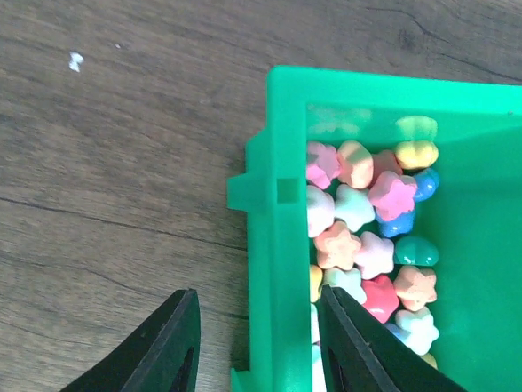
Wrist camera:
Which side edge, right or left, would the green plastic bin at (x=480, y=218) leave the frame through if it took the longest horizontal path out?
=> left
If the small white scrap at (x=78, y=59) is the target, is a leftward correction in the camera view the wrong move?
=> no
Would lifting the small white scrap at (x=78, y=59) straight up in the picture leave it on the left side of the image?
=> yes
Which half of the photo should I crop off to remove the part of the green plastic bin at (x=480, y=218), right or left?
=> right
